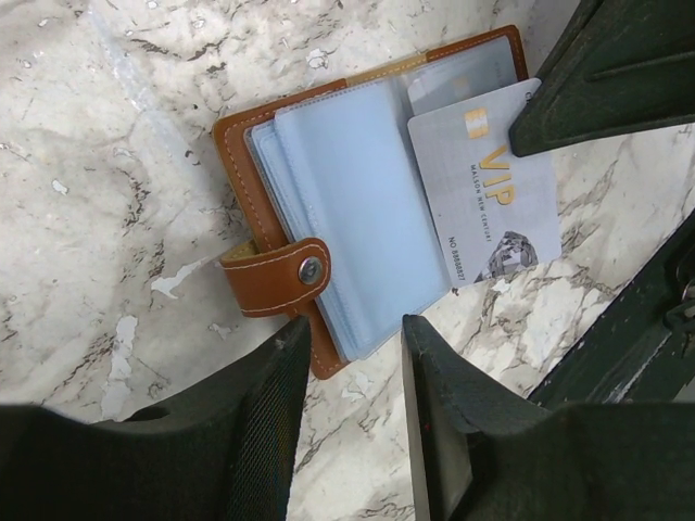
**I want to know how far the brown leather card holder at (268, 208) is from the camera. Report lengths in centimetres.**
about 16.9 cm

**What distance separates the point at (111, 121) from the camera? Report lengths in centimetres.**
about 15.4 cm

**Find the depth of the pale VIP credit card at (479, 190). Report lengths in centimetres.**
about 19.9 cm

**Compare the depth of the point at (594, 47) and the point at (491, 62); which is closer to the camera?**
the point at (594, 47)

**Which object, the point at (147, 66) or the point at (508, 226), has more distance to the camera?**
the point at (508, 226)

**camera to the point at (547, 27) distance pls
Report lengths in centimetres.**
about 23.6 cm

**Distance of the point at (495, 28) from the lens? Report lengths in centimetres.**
about 21.9 cm

